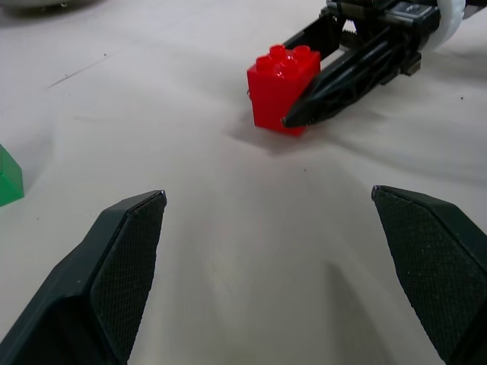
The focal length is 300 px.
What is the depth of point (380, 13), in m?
0.166
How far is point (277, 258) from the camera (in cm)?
12.8
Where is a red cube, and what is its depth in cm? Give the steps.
Location: (283, 89)
Edge pixels: (268, 129), (288, 49)
Size in pixels = √((288 - 268)² + (129 - 49)²) = 82 px
Real size ≈ 4.6 cm
Depth = focal length × real size / size in pixels = 300 × 4.6 / 82 = 16.8 cm
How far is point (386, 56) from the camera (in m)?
0.158
